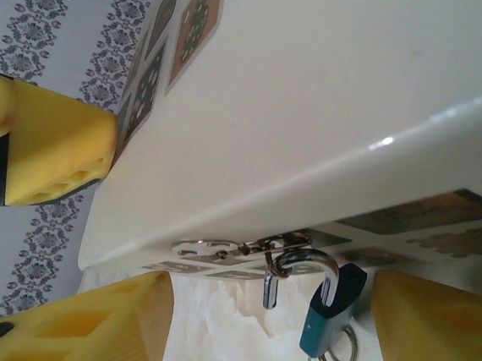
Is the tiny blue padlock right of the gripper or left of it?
right
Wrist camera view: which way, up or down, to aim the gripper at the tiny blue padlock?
down
